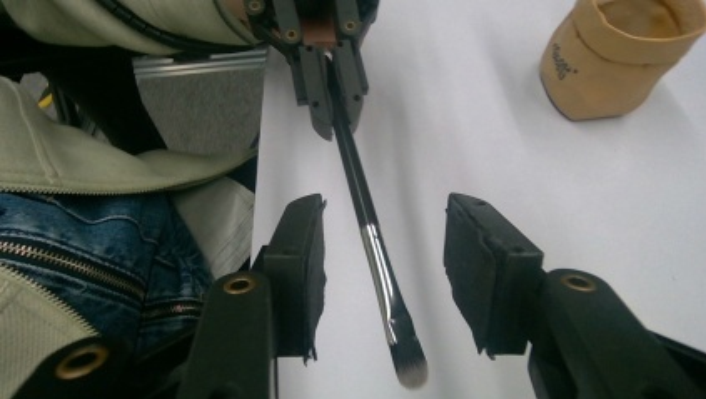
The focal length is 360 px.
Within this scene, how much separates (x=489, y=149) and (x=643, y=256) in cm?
12.1

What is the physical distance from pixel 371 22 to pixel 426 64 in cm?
15.6

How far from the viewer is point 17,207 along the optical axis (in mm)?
204

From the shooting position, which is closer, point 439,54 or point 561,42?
point 561,42

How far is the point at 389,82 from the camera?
0.32 meters

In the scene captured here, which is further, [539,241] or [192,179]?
[192,179]

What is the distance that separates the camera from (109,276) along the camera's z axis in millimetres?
228

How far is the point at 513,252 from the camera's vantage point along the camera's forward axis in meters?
0.07

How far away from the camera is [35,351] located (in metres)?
0.19

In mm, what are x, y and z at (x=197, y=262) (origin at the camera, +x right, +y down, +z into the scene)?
(-139, 57, 325)

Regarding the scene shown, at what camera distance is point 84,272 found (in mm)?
214

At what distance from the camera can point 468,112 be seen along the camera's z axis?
0.30 meters

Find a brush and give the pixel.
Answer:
(368,226)

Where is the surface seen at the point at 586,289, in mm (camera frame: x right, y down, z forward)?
(41, 16, 64)

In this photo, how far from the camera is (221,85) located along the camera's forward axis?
1.18 m

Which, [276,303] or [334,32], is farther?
[334,32]

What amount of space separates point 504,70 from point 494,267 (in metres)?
0.29

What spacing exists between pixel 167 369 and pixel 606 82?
300 millimetres
